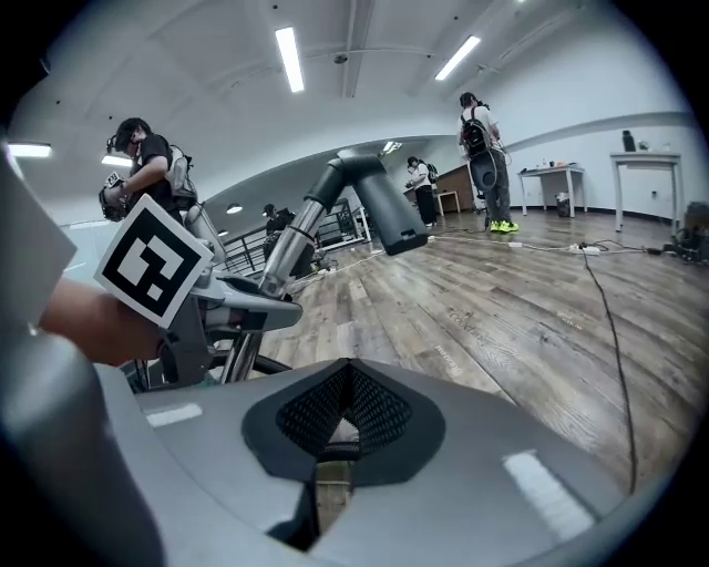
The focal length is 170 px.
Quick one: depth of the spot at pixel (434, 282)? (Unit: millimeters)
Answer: 929 millimeters
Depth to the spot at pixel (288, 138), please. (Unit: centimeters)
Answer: 287.1 centimeters
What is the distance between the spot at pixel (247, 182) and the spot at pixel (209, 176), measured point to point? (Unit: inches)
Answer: 37.8 inches
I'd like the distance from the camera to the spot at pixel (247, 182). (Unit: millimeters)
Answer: 3203 millimeters
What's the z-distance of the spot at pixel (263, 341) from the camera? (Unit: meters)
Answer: 0.813 meters
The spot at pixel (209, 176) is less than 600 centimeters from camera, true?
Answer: yes
